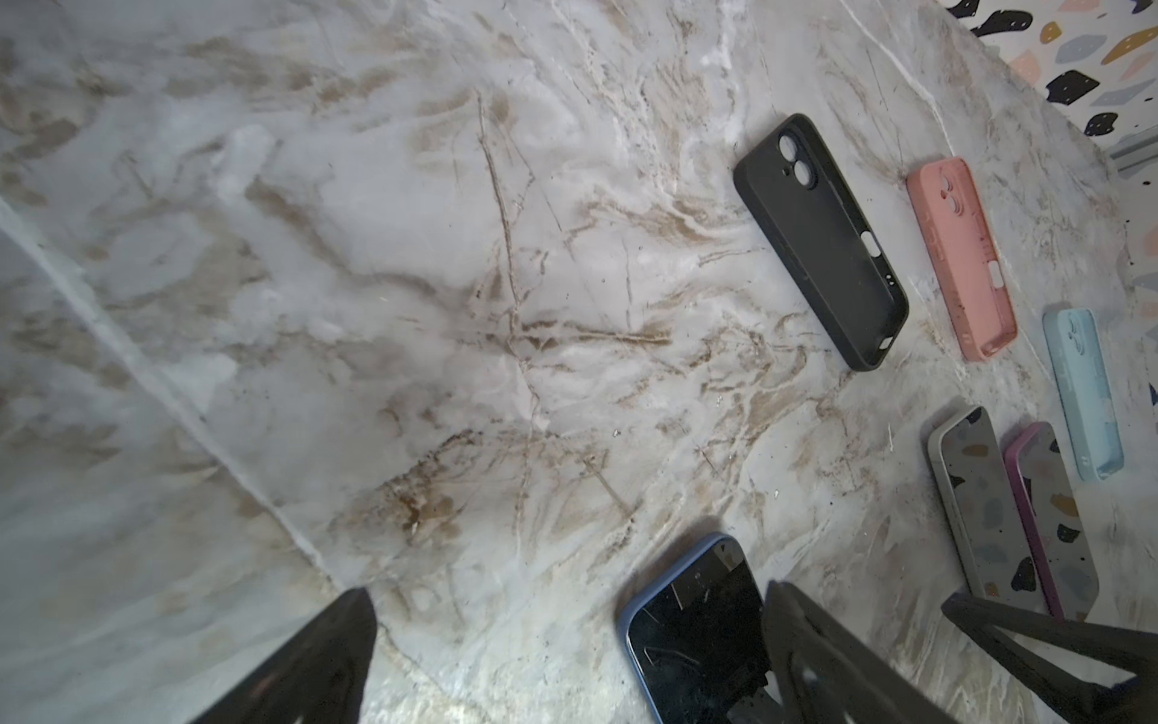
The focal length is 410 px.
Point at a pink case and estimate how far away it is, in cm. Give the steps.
Pixel: (961, 257)
Edges: (932, 162), (996, 353)
Apparent size = √((996 − 932)² + (353 − 162)²) = 201 px
Real size ≈ 15.1 cm
Depth = focal length × real size ÷ apparent size = 410 × 15.1 ÷ 201 = 30.8 cm
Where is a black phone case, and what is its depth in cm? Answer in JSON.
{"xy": [821, 245], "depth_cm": 26.2}
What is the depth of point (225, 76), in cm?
14.6
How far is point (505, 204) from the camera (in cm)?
18.1
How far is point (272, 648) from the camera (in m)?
0.131
